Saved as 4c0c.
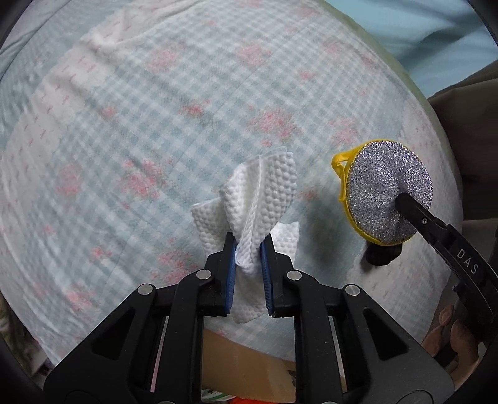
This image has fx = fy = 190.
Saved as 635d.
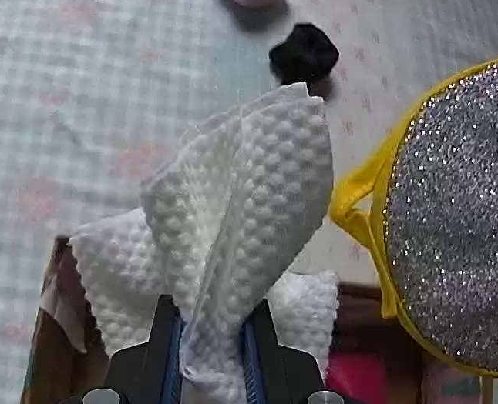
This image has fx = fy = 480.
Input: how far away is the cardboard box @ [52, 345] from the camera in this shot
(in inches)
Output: 10.7 inches
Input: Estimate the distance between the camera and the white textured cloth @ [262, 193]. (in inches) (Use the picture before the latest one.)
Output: 4.1 inches
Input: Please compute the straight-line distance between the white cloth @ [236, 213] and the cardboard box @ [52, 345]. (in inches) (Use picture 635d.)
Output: 8.8 inches
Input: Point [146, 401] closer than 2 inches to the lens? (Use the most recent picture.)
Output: no
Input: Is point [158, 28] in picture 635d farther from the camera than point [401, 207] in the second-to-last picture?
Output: yes
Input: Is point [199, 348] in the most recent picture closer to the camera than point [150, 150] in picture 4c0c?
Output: yes
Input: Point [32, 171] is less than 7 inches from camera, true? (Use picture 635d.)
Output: no
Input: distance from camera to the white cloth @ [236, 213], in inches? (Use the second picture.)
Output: 4.1 inches
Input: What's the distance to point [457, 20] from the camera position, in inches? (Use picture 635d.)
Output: 21.4 inches
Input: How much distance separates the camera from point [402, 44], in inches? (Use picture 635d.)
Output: 19.9 inches
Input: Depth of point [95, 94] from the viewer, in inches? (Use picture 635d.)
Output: 15.9 inches
